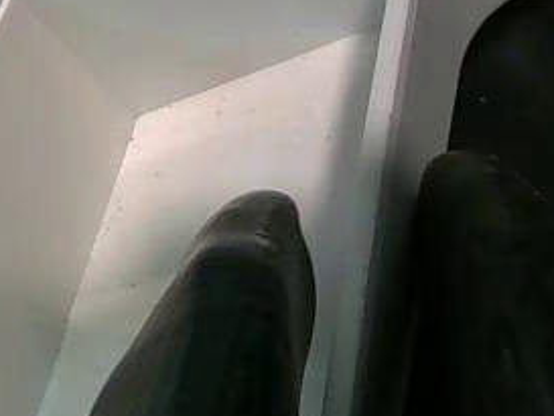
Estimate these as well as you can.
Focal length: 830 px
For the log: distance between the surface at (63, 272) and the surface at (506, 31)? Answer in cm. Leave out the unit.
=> 8.2
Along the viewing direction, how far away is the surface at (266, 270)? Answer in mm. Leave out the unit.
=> 78
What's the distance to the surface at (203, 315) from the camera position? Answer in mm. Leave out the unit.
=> 70
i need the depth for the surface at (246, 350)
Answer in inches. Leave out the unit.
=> 2.7
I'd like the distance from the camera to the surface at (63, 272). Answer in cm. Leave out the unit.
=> 13.6
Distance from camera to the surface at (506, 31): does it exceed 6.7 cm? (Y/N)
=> Y
